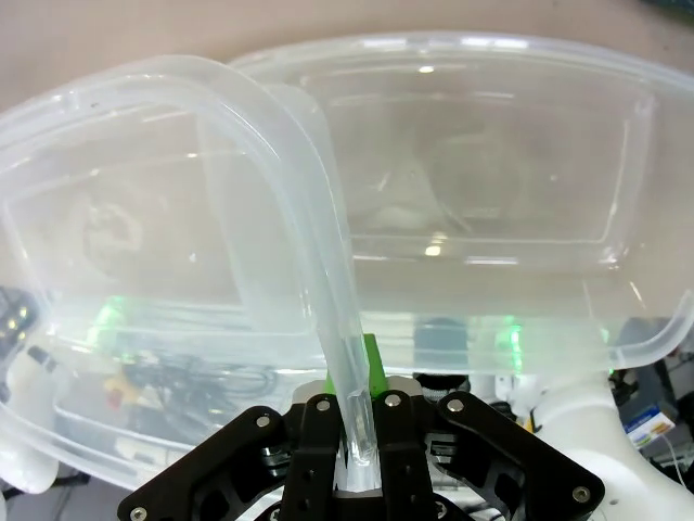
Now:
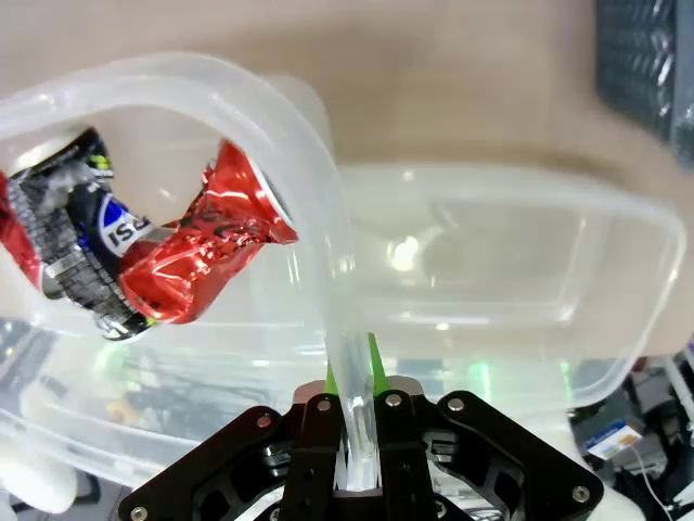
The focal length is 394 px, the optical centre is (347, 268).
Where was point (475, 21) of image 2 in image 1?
out of view
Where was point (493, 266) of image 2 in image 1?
[525, 187]
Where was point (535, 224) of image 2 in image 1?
[572, 132]
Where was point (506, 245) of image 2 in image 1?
[540, 160]
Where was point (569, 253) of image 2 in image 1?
[615, 173]
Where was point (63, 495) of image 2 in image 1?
[43, 478]
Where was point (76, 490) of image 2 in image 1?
[57, 472]
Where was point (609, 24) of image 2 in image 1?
out of view
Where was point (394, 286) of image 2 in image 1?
[403, 215]
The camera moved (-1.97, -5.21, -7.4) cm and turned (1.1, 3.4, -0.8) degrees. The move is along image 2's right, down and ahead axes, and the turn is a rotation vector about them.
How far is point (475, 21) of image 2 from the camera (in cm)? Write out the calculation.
Match in image 1: out of view, so can't triangulate
Depth by eye: about 24.0 cm
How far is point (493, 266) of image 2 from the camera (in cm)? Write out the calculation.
Match in image 1: (525, 187)
Lens distortion: too large to triangulate
Depth by eye: about 35.8 cm
